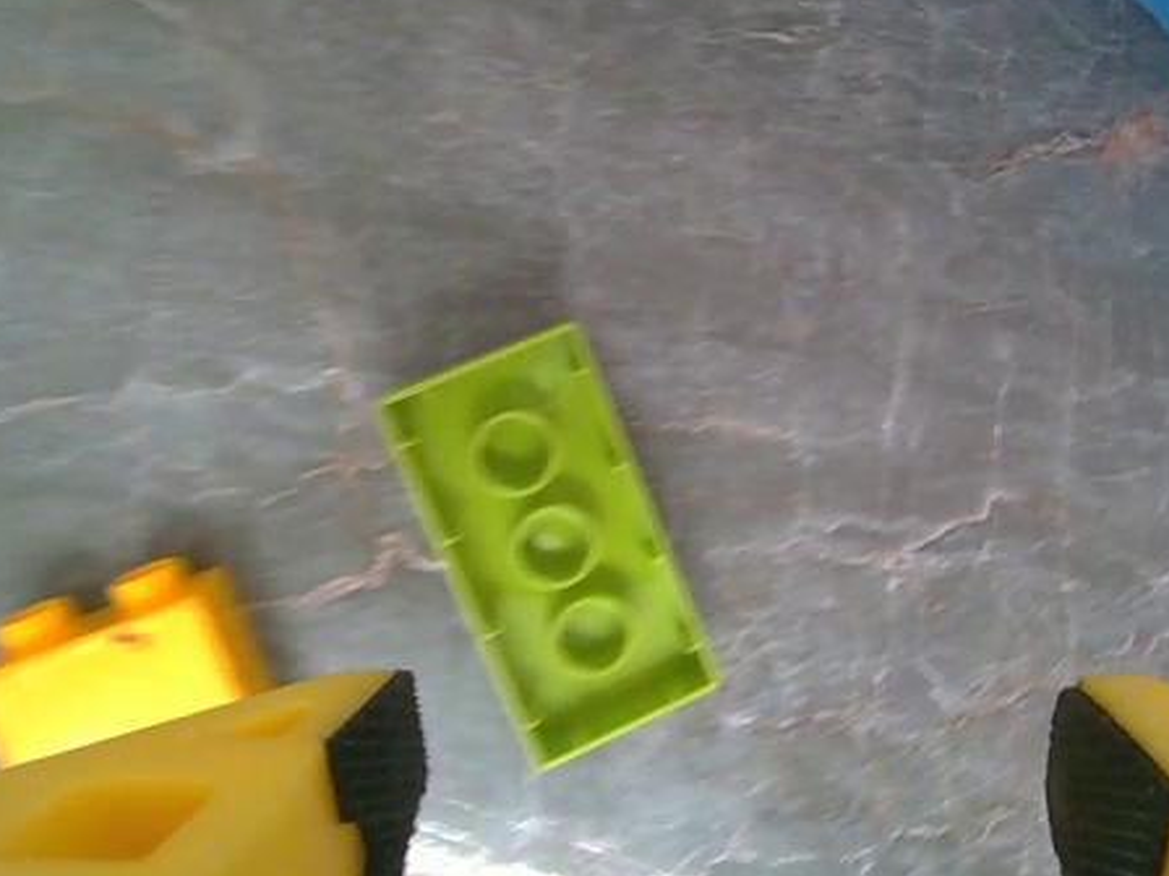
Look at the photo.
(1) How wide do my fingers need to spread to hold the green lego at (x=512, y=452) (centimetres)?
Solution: 3.2 cm.
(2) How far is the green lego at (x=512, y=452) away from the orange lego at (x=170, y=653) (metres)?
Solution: 0.055 m.
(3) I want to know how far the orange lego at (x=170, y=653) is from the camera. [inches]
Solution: 5.6 in.
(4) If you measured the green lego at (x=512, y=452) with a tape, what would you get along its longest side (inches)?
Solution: 2.5 in.
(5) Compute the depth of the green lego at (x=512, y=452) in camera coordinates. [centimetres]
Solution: 15.8 cm.
